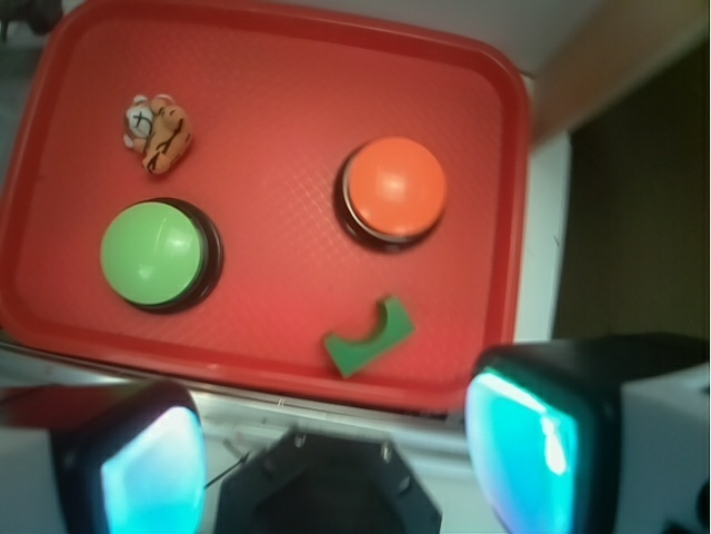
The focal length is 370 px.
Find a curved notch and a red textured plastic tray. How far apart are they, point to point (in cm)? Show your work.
Curved notch: at (370, 337), depth ~ 27.6 cm
Red textured plastic tray: at (279, 66), depth ~ 29.3 cm
Offset in the image plane ~ 22.9 cm
Depth offset = 29.3 - 27.6 = 1.7 cm
Distance = sqrt(offset in the image plane**2 + depth offset**2) = sqrt(22.9**2 + 1.7**2) = 23.0 cm
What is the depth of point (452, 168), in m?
0.300
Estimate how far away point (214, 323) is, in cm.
27.4
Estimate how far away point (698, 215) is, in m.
0.224
